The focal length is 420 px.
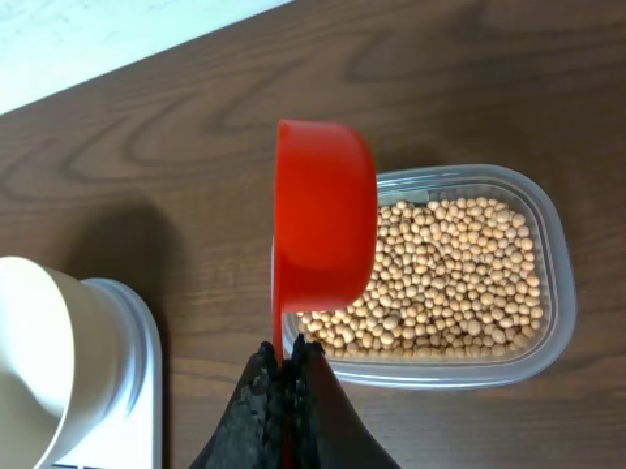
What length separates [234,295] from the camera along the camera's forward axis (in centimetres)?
35.4

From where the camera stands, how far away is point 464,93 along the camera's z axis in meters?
0.326

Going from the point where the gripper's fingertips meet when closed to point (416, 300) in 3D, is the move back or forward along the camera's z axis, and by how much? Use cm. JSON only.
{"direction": "forward", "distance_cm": 16.5}

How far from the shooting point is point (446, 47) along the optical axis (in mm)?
338

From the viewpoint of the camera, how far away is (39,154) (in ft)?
1.555

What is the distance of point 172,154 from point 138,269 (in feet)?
0.382

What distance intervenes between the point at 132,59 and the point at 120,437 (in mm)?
379

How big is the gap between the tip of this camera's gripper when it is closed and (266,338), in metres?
0.248

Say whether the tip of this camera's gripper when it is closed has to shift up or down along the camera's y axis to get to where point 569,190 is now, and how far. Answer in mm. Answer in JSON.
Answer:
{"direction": "up", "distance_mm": 63}

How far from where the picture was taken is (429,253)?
26.2cm

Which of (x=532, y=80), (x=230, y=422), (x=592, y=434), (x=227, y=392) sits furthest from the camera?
(x=227, y=392)

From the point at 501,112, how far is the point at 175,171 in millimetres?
283

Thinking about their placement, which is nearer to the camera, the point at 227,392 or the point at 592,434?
the point at 592,434

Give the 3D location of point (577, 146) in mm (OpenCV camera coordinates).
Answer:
(174, -58, 295)

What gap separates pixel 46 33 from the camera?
39.1cm

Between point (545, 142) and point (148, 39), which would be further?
point (148, 39)

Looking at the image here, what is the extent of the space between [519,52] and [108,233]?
39.2 cm

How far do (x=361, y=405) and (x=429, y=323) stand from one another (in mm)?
91

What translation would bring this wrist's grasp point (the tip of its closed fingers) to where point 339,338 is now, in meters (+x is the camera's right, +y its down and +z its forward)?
(0.024, 0.028, 0.164)

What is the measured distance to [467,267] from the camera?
25.9 centimetres

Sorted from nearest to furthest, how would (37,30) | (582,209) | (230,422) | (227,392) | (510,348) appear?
1. (230,422)
2. (510,348)
3. (582,209)
4. (227,392)
5. (37,30)

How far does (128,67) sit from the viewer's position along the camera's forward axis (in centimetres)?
45.1

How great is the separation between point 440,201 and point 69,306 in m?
0.257

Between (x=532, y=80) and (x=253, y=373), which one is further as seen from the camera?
(x=532, y=80)

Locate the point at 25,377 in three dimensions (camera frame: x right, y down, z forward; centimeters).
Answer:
(-26.0, 13.0, 35.9)

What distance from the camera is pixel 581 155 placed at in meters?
0.293

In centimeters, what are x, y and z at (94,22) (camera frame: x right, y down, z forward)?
(-21.0, -20.4, 38.7)
